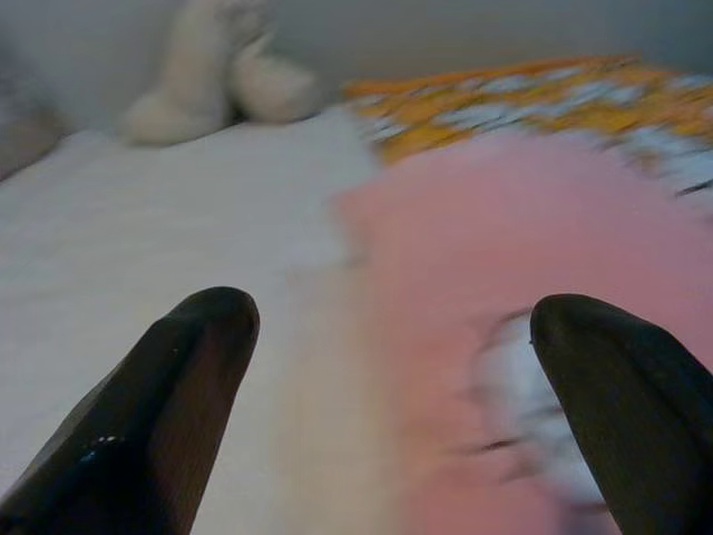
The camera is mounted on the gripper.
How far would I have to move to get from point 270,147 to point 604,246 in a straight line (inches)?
30.6
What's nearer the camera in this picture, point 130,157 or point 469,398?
point 469,398
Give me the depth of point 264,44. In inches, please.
40.5
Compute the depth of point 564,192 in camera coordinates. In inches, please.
10.7
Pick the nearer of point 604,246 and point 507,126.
point 604,246
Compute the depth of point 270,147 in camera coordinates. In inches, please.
35.8
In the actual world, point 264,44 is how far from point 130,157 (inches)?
15.5
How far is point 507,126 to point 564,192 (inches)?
24.8
